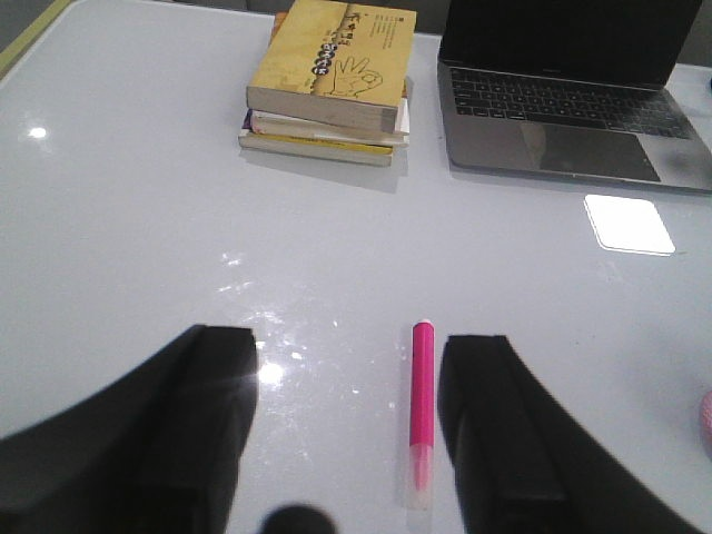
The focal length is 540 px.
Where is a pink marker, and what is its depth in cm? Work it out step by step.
Location: (424, 333)
Endpoints: (418, 509), (425, 321)
Size in the image = sqrt((425 - 418)^2 + (509 - 321)^2) = 188 px
Real size: about 12.7 cm
Distance from the camera = focal length * real size / size in the image = 540 * 12.7 / 188 = 36.5 cm
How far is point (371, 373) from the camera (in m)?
0.391
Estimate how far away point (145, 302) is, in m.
0.412
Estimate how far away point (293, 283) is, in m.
0.440
